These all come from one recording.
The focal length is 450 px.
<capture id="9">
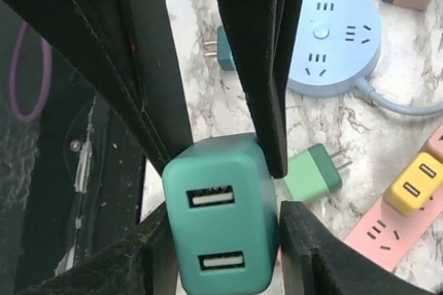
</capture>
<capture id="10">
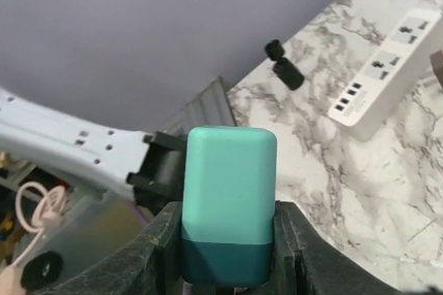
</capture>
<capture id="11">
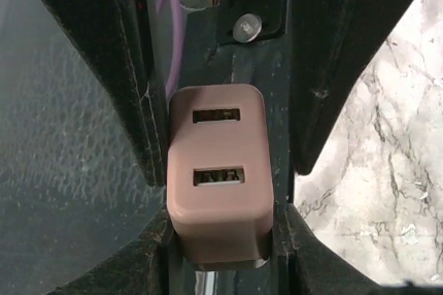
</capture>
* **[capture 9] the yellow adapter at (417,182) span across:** 2.5 centimetres
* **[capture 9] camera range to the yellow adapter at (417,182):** 31.9 centimetres
